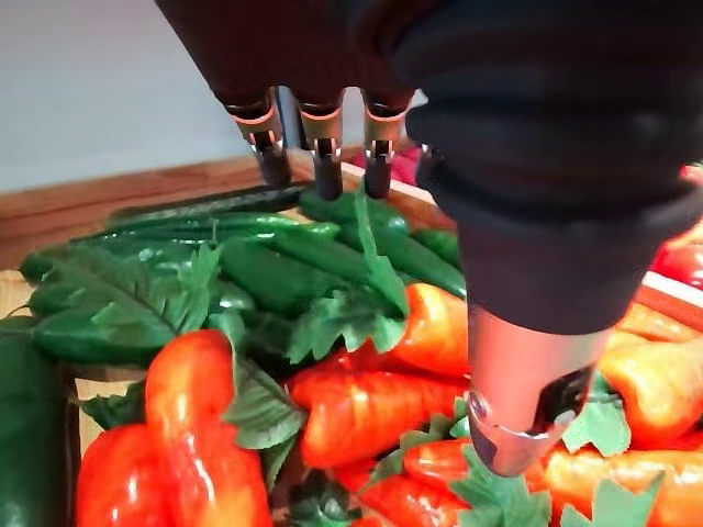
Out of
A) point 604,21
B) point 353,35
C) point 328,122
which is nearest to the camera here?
point 604,21

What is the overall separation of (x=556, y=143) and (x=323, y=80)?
0.197 ft

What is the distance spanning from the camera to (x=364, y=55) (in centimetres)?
6.7

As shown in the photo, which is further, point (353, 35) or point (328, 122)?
point (328, 122)

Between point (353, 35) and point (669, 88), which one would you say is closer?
point (669, 88)

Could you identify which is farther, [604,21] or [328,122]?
[328,122]

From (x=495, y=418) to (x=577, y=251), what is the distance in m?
0.036

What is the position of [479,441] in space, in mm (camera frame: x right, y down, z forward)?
(25, 36, 70)

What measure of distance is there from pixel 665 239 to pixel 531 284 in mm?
21

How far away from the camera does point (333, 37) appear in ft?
0.217

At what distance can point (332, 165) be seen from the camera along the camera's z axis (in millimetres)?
161

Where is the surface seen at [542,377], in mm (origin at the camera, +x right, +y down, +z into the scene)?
(34, 19, 62)

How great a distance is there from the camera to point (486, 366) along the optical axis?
64mm

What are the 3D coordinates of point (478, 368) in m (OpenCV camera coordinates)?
(0.023, 0.019, 0.066)

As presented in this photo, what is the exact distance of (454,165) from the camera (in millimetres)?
56

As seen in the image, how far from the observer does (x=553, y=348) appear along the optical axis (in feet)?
0.195

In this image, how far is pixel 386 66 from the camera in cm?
6.8

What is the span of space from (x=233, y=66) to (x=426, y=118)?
54mm

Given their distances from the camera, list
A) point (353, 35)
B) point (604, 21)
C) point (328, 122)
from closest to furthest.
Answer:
point (604, 21)
point (353, 35)
point (328, 122)

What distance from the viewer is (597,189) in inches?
1.84

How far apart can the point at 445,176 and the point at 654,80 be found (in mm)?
29

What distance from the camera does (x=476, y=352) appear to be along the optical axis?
67 mm

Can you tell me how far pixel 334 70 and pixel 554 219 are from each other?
0.194ft
